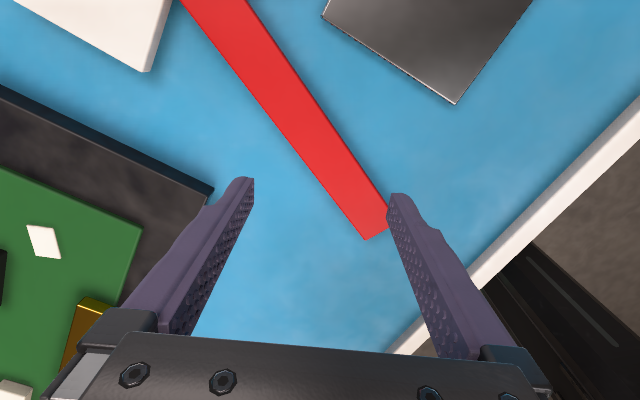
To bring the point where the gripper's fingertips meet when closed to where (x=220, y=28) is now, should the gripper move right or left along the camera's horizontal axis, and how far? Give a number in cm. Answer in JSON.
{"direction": "left", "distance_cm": 6.3}

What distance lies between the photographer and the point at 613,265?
115.7cm

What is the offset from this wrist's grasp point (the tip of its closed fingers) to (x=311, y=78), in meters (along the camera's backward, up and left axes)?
(-0.037, 0.083, 0.007)

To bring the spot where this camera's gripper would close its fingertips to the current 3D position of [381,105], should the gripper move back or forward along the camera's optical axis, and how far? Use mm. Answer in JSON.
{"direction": "forward", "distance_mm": 44}

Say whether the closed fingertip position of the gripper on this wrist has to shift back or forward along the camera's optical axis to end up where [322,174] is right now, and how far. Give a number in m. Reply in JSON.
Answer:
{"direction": "forward", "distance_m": 0.057}

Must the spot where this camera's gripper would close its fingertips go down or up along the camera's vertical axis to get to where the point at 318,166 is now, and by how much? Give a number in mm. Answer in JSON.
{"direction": "up", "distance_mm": 24}

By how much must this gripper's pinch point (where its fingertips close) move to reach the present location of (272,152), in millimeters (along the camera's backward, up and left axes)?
(-60, 36, 38)

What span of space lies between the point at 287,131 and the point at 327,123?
0.095 feet

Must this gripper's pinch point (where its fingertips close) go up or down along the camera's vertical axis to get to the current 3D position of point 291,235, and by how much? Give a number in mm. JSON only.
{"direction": "down", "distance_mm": 32}

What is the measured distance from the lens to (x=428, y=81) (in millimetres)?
200

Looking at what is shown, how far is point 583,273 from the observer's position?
3.858ft

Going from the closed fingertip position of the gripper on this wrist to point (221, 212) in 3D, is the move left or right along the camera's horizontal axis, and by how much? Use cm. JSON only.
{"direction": "left", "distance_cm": 4.2}

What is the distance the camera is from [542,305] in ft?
1.631

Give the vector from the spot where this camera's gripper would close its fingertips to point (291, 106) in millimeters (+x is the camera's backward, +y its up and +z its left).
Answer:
(-35, 64, 21)

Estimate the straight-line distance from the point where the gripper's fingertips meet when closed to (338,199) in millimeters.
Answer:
68

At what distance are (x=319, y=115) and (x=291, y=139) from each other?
1.04 inches

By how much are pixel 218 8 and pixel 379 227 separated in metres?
0.190

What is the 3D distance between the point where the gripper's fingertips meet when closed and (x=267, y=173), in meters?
0.083

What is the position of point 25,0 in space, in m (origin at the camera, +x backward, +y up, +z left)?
(-0.177, 0.119, 0.176)

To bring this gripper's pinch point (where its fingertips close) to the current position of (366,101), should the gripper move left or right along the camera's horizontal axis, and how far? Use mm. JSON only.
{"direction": "right", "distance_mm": 32}
